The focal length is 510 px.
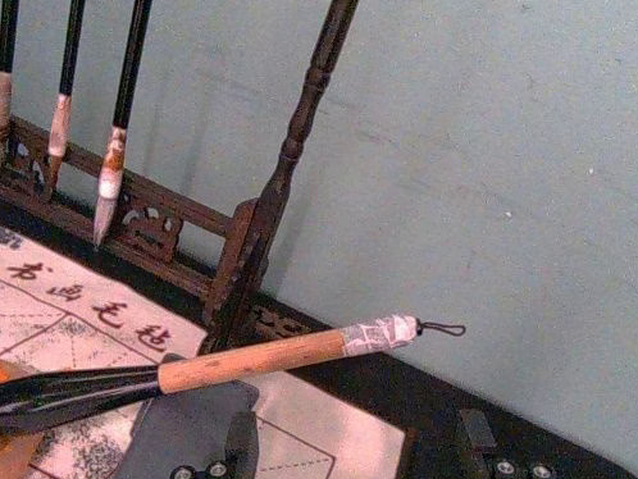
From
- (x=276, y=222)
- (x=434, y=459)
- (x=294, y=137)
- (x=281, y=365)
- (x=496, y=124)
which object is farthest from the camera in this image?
(x=496, y=124)

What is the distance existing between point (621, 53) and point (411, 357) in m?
0.282

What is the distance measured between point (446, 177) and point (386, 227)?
0.063m

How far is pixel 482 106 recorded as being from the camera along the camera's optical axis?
1.200 feet

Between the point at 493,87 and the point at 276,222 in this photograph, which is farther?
the point at 493,87

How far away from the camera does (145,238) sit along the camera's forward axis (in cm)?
33.6

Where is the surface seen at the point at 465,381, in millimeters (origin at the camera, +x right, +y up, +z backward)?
(130, -126, -437)

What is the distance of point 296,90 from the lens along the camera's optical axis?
1.328ft

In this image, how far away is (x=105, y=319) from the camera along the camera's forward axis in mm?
352

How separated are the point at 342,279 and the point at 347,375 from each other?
0.286ft

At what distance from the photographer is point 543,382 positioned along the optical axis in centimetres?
41.6

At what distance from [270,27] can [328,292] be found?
0.729ft

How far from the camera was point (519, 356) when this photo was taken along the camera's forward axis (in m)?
0.415

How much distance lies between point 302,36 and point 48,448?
1.049ft

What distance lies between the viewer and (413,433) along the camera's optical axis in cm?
34.9

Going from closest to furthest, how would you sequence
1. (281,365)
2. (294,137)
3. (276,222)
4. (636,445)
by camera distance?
(281,365) < (294,137) < (276,222) < (636,445)

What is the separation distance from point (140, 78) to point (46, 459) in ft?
1.041

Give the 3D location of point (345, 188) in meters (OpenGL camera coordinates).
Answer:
(0.022, 0.041, -0.417)

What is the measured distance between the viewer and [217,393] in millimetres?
238

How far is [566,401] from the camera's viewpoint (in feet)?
1.361

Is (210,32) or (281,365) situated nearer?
(281,365)

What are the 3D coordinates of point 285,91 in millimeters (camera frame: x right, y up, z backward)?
(-27, 117, -408)

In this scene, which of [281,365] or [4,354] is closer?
[281,365]
